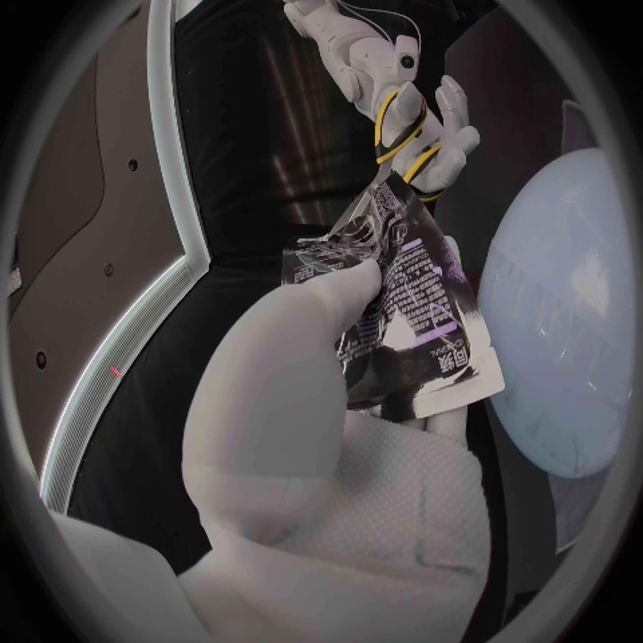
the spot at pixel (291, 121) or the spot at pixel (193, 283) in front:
spot at pixel (291, 121)
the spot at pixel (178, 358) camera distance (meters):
0.9
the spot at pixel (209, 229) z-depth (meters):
1.3
